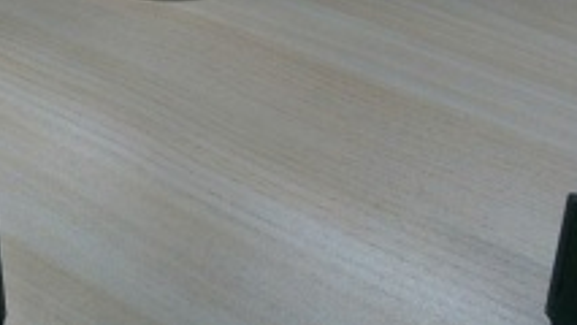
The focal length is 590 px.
Input: depth of the spot at pixel x=4, y=207
Output: 0.128 m
Input: Pick the nearer of the spot at pixel x=383, y=52 and the spot at pixel x=266, y=226.
Output: the spot at pixel x=266, y=226
Input: Can you estimate how far the spot at pixel x=383, y=52 is from the spot at pixel x=4, y=207?
Output: 0.105 m
Input: What distance is there between the spot at pixel x=339, y=261 and the spot at pixel x=223, y=131?
Output: 0.043 m
